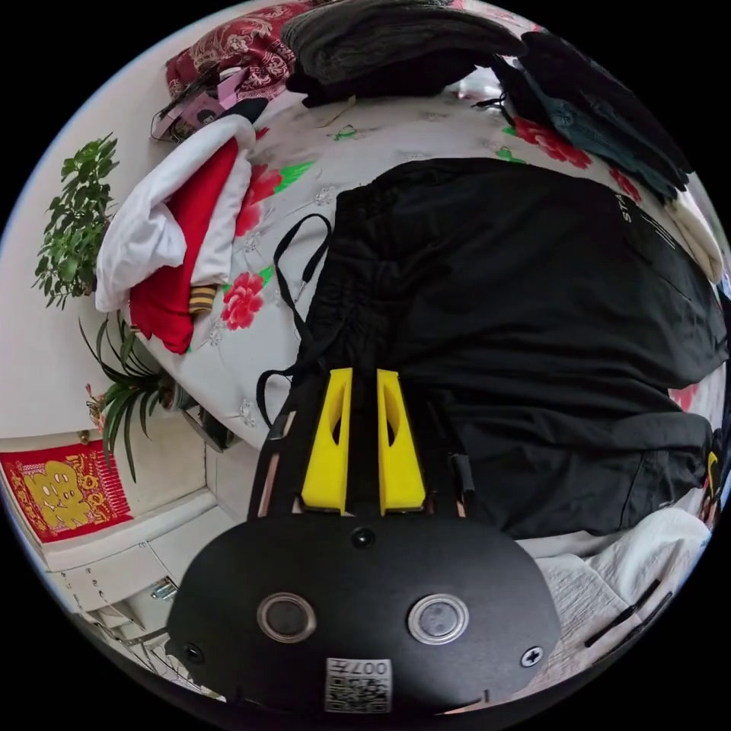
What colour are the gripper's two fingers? Yellow
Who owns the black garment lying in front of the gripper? Can't tell from the photo
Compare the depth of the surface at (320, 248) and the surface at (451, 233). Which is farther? surface at (320, 248)
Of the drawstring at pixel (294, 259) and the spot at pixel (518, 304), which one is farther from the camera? drawstring
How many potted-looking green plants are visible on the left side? Two
